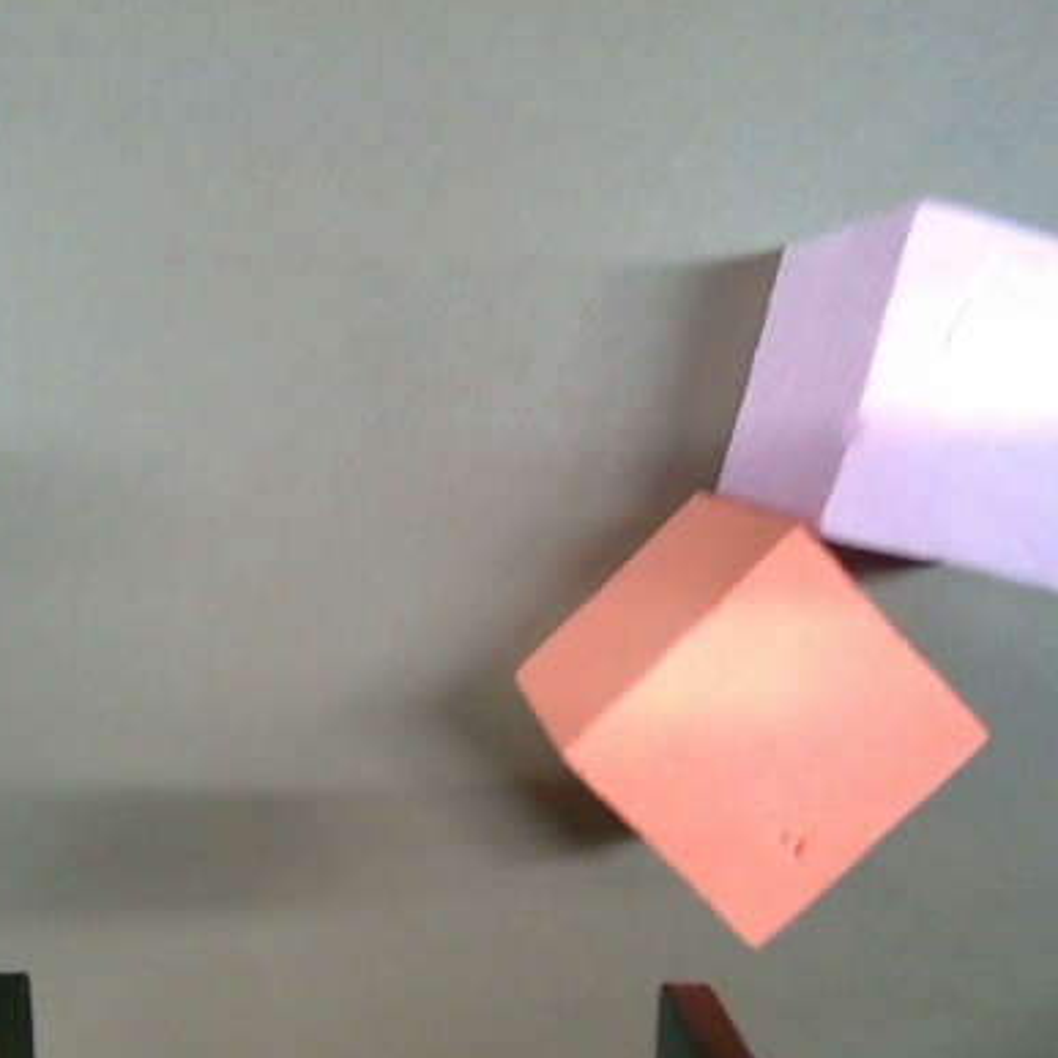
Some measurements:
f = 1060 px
Question: Coming at the pink cube located at (x=971, y=395) from the side opposite the laid orange block located at (x=728, y=693): is that the right or left in the camera image?
A: right B: left
Answer: A

Question: A graduated filter darkens the photo progressively toward its bottom edge. Which of the pink cube located at (x=971, y=395) or the laid orange block located at (x=728, y=693) gets darkened more?
A: the laid orange block B: the pink cube
Answer: A

Question: If a vertical line is drawn on the image halfway between the laid orange block located at (x=728, y=693) and the pink cube located at (x=971, y=395), is the laid orange block located at (x=728, y=693) to its right or left?
A: left B: right
Answer: A

